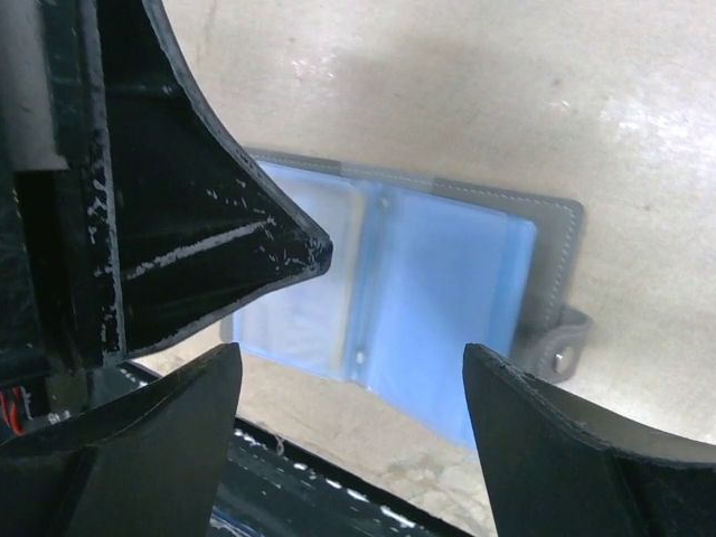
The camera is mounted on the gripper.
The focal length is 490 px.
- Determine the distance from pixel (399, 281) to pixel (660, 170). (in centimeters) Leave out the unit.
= 10.3
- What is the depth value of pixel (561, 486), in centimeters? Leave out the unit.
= 7.7
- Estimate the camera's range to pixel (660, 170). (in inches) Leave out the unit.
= 6.8
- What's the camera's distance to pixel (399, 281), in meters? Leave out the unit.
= 0.202
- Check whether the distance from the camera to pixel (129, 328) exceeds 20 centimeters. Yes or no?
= No.
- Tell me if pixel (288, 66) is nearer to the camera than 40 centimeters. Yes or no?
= Yes.
